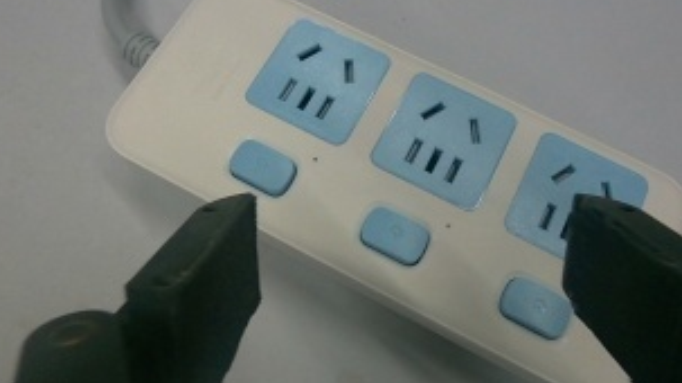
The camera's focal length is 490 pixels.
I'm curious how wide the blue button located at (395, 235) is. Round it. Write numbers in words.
one centimetre

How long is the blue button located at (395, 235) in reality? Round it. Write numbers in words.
two centimetres

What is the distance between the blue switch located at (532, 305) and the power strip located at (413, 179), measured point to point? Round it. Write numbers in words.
five centimetres

